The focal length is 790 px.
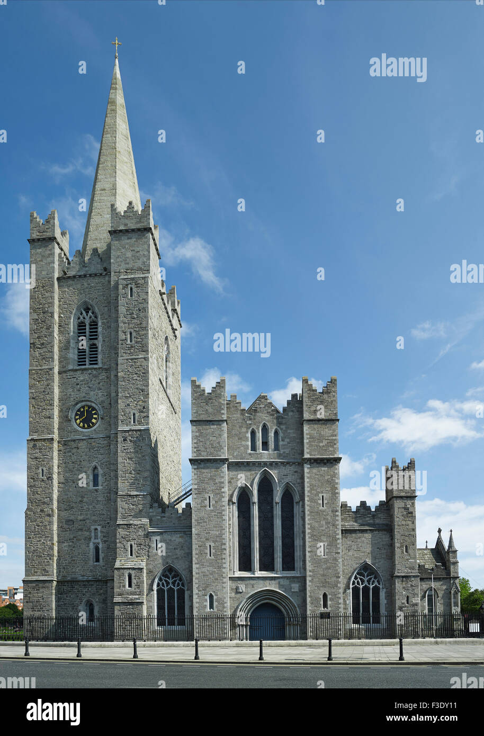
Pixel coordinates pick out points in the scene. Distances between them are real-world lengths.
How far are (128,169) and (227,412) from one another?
2031 cm

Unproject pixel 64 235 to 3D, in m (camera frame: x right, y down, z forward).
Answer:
(-11.09, -8.25, 49.25)

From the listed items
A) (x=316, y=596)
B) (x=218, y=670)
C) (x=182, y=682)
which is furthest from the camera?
(x=316, y=596)

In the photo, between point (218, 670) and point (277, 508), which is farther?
point (277, 508)

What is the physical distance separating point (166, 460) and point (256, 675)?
95.6ft

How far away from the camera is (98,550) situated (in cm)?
4325

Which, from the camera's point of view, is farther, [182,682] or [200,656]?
[200,656]

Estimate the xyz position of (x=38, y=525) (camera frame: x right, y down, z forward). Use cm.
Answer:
(-1124, 870, 4353)

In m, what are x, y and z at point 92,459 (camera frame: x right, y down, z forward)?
(-8.39, 5.14, 44.38)

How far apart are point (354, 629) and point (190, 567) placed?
880 cm

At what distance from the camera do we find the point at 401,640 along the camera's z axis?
25.0 m

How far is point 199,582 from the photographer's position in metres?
39.8

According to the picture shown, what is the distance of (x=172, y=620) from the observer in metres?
39.8

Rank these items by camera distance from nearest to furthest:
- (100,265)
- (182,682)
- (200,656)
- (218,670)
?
(182,682) → (218,670) → (200,656) → (100,265)

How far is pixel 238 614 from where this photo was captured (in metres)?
39.8

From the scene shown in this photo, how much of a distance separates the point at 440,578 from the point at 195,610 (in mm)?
13658

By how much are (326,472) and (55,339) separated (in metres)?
17.5

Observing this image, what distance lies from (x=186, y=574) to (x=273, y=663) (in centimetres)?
1676

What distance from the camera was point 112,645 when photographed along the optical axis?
113 ft

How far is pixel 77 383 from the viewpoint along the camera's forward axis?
150 feet

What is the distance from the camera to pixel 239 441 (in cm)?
4181

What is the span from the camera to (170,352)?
52.4 metres

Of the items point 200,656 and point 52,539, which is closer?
point 200,656
